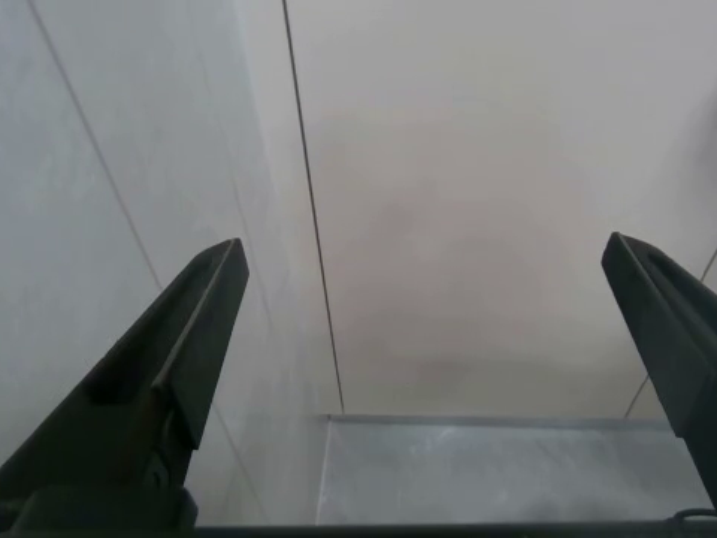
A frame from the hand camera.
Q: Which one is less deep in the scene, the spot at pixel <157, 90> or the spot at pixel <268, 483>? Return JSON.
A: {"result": "spot at pixel <157, 90>"}
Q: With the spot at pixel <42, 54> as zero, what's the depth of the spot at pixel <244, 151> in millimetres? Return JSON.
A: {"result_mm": 165}
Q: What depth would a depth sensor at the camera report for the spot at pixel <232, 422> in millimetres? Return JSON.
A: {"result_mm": 381}
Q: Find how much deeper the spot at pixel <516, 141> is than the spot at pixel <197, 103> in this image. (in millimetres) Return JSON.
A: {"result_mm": 82}
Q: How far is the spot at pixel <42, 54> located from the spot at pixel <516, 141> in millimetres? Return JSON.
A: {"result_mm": 304}
